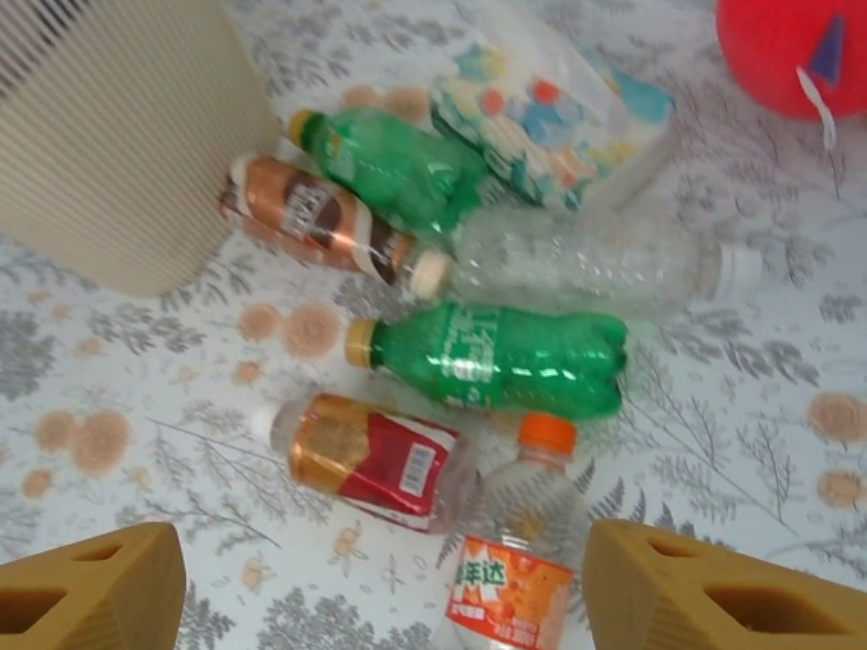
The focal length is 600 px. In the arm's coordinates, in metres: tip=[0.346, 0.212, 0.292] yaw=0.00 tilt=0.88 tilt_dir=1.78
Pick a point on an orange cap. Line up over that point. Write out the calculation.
Orange cap: at (550, 432)
Going straight down, the gripper lands at: (492, 571)
Offset right in the image ≈ 0.034 m
Offset up in the image ≈ 0.068 m
Image right, in the arm's axes = (cos(yaw), sin(yaw)) = (cos(0.00), sin(0.00)) = (1.000, 0.000)
Image up, in the arm's axes = (-sin(yaw), cos(yaw)) = (0.000, 1.000)
Move = offset right × image right + offset up × image up = 0.034 × (1.000, 0.000) + 0.068 × (0.000, 1.000) = (0.034, 0.068) m
Target = tip + move = (0.346, 0.212) + (0.034, 0.068) = (0.380, 0.280) m
Distance to move = √(0.034² + 0.068²) = 0.076 m
Lined up already (within 0.02 m)? 0.076 ≥ 0.02, so no
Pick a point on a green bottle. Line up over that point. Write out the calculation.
Green bottle: at (498, 357)
Going straight down, the gripper lands at: (492, 571)
Offset right in the image ≈ 0.011 m
Offset up in the image ≈ 0.107 m
Image right, in the arm's axes = (cos(yaw), sin(yaw)) = (cos(0.00), sin(0.00)) = (1.000, 0.000)
Image up, in the arm's axes = (-sin(yaw), cos(yaw)) = (0.000, 1.000)
Move = offset right × image right + offset up × image up = 0.011 × (1.000, 0.000) + 0.107 × (0.000, 1.000) = (0.011, 0.107) m
Target = tip + move = (0.346, 0.212) + (0.011, 0.107) = (0.357, 0.319) m
Distance to move = √(0.011² + 0.107²) = 0.108 m
Lined up already (within 0.02 m)? 0.108 ≥ 0.02, so no
